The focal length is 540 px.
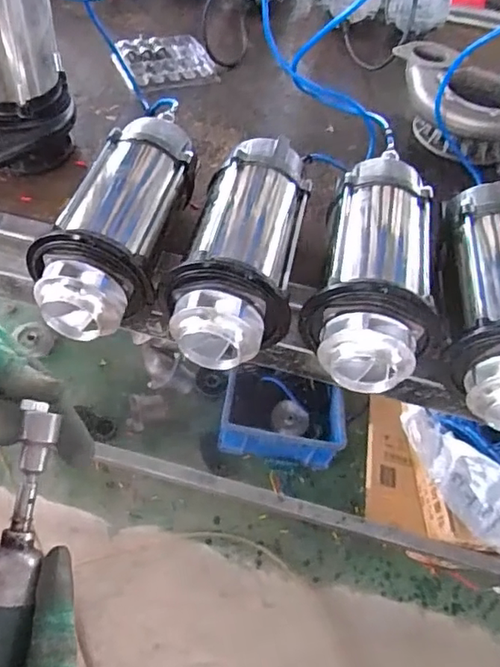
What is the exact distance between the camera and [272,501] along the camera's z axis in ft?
3.79

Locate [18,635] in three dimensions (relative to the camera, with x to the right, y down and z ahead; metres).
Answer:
(-0.120, 0.155, 0.285)

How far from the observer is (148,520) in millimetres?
1289

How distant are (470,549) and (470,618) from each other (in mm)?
234

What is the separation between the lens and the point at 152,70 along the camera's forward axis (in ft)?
3.06

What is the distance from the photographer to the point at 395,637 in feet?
4.05

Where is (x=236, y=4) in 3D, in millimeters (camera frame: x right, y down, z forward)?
(-30, -738, 1160)

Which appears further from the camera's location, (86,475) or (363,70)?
(86,475)

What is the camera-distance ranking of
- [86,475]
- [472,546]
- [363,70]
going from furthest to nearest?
[86,475]
[472,546]
[363,70]

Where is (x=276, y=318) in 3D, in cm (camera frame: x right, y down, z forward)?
(2.8, -1.7, 58.6)

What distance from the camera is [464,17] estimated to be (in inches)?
51.41

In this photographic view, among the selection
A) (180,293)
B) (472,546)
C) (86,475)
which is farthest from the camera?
(86,475)

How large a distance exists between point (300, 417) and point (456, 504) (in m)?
0.44

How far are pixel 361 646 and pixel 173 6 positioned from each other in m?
1.44

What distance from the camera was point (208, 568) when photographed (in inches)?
50.16

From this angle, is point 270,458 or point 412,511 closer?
point 412,511

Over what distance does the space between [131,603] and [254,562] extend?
0.29 meters

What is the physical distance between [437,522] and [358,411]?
338mm

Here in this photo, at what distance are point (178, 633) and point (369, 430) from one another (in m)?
0.63

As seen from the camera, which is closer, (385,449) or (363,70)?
(363,70)

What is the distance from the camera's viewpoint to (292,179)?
656 mm

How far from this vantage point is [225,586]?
1.26m

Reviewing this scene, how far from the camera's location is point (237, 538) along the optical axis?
130.1 cm
